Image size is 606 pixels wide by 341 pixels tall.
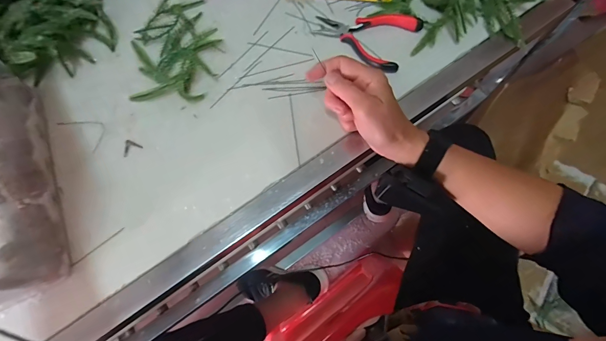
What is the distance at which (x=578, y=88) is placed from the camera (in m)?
0.695

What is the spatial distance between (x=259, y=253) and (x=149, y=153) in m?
0.258

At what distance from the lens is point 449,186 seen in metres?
0.352

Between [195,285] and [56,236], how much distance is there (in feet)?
0.836

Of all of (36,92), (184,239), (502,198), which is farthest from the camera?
(36,92)

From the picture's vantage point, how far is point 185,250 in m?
0.370

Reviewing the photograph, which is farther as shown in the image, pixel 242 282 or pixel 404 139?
pixel 242 282

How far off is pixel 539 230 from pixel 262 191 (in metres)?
0.288

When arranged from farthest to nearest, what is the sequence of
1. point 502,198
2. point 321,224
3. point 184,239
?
point 321,224
point 184,239
point 502,198

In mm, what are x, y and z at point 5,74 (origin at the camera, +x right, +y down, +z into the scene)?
(-336, -109, 382)

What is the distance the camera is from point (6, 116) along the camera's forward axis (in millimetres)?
367

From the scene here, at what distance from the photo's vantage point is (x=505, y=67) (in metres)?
0.572

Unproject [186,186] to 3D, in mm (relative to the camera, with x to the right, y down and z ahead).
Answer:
(-135, 18, 391)

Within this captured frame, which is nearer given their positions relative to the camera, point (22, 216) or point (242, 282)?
point (22, 216)

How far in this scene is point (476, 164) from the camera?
33.6cm

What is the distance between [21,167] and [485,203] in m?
0.494

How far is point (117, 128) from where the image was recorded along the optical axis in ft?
1.364

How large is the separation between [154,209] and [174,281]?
0.083 meters

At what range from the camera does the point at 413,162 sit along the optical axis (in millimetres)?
351

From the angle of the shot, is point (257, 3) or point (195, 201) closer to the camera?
point (195, 201)

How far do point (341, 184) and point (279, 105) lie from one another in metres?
0.239

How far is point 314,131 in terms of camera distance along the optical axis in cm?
39.8

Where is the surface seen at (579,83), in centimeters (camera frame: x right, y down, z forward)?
(59.7, -18.7, 69.2)
